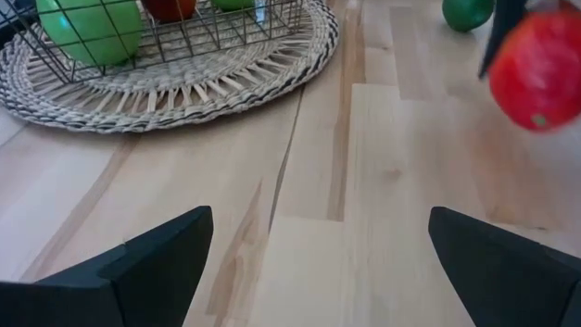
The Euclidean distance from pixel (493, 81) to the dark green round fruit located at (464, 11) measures 7.7 inches.
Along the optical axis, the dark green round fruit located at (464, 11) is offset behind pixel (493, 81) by 5.6 inches.
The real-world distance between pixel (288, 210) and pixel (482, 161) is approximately 5.7 inches.
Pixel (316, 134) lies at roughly 9.3 inches from the camera.
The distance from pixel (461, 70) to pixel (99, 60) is 13.8 inches.
